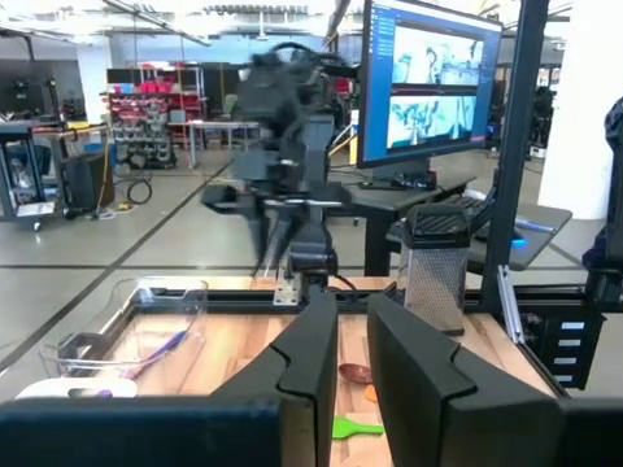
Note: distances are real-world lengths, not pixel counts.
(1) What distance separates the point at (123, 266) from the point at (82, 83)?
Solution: Approx. 2.43m
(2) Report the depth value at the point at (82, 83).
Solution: Approx. 4.05m
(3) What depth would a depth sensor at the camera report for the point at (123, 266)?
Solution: Approx. 2.61m
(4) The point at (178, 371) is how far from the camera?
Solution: Approx. 0.58m
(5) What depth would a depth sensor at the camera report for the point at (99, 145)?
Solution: Approx. 3.61m
